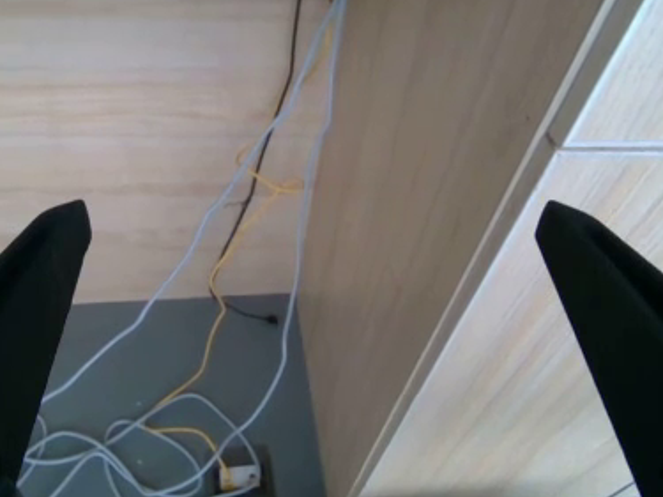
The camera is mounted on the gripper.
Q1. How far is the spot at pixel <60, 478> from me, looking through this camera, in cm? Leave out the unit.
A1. 97.0

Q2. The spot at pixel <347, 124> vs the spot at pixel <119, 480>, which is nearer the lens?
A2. spot at pixel <347, 124>

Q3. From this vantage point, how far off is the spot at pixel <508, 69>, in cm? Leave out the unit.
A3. 41.5

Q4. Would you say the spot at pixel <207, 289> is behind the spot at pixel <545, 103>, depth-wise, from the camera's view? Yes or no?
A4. yes

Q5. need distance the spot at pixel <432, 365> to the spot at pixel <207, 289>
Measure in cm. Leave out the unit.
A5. 71.2

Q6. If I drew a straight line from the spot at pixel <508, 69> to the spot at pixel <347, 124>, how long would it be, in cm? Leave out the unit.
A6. 40.8

